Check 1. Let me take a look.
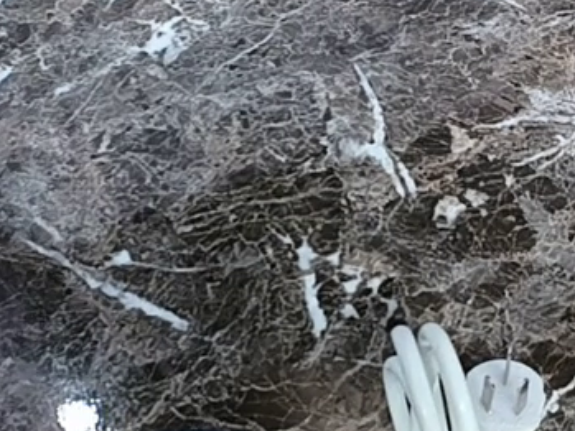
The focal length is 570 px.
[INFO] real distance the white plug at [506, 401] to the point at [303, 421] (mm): 81
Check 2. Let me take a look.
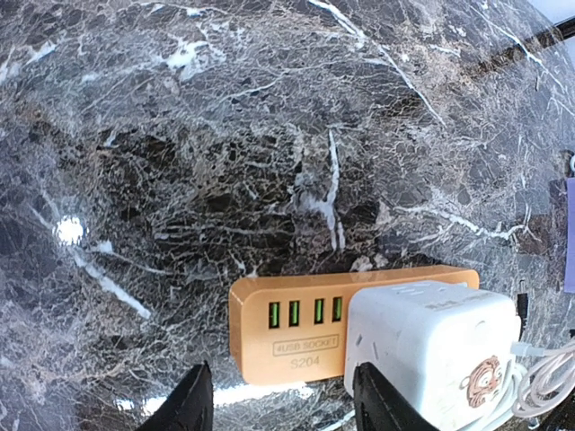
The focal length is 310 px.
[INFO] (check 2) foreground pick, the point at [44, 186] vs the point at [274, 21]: point at [44, 186]
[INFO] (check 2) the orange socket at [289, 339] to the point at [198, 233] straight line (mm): 69
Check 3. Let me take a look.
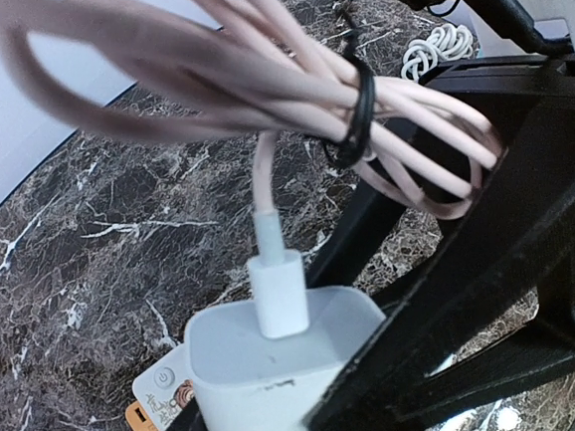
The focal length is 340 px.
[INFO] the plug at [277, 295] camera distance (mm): 66
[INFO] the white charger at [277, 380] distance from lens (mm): 58
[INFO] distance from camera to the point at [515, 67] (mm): 65
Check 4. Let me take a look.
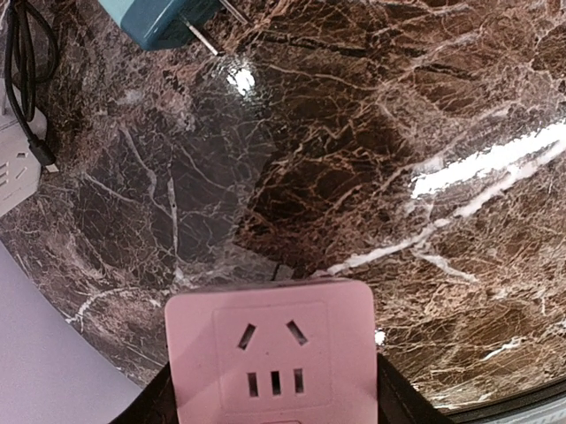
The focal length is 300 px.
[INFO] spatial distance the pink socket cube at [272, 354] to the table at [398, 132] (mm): 80
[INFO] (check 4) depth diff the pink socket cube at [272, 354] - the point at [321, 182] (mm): -37
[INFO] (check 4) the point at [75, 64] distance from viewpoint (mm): 108
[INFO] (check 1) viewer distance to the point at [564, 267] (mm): 236
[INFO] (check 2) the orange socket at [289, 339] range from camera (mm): 132
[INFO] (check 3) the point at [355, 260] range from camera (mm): 87
